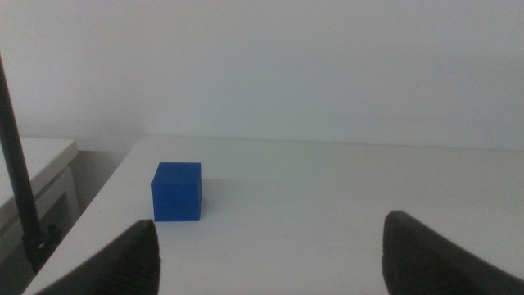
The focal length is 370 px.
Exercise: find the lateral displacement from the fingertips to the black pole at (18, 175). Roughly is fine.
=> 292 mm to the left.
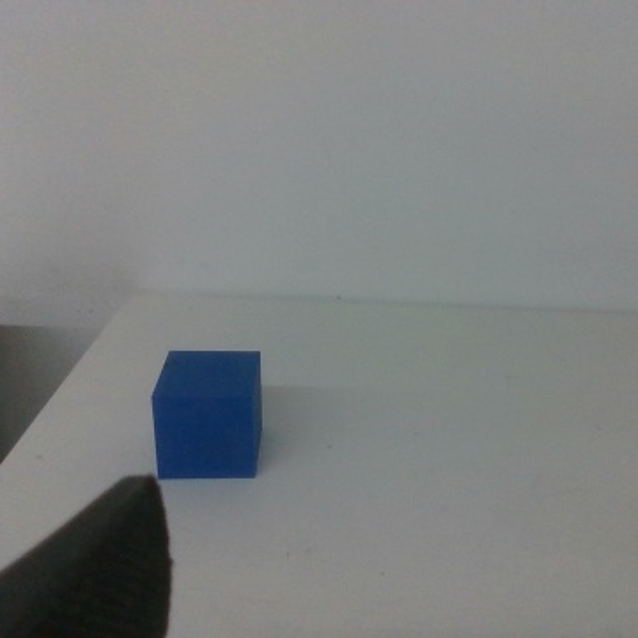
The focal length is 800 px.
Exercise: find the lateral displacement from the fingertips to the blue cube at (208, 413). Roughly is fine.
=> 99 mm to the left.
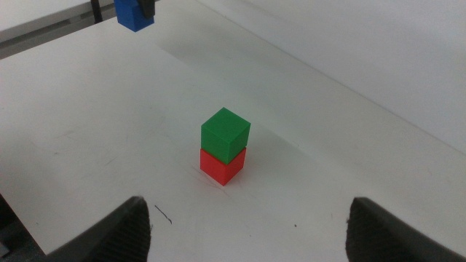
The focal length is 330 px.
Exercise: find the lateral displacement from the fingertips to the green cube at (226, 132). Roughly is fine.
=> 15 mm to the left.
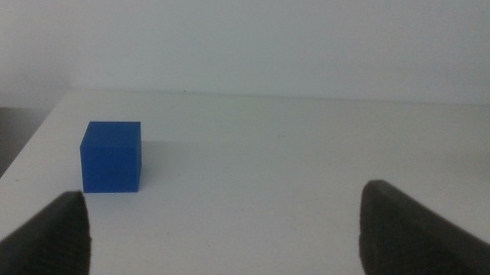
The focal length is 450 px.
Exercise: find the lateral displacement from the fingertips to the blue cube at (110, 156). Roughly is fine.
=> 100 mm to the left.
